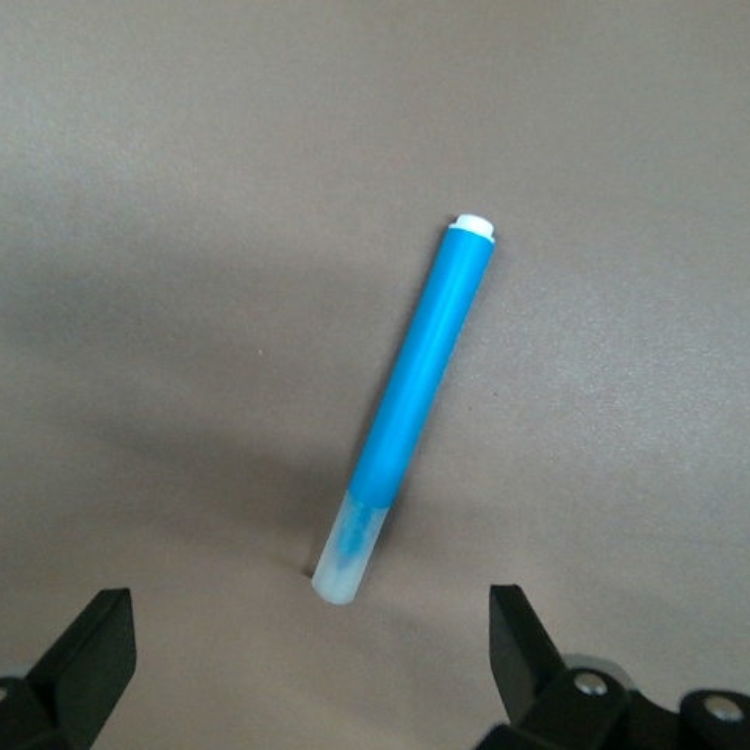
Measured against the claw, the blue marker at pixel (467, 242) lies right.
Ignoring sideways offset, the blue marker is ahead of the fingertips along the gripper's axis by thirty-two millimetres.
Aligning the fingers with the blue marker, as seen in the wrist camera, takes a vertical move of ninety-eight millimetres up.
